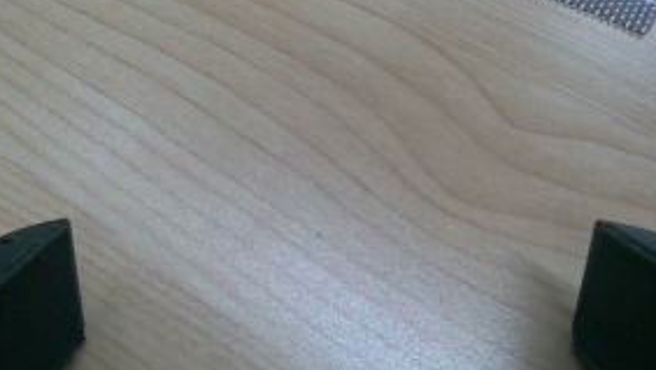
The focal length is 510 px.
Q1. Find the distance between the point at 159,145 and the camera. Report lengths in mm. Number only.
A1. 112

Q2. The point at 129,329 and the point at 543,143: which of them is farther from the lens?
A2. point at 543,143

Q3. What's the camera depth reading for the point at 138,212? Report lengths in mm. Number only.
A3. 104

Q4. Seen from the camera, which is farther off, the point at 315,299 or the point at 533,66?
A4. point at 533,66

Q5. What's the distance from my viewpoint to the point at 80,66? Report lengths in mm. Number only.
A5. 121

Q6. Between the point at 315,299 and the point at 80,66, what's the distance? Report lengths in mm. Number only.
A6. 82

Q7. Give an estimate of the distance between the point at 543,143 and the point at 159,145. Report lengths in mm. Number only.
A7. 87

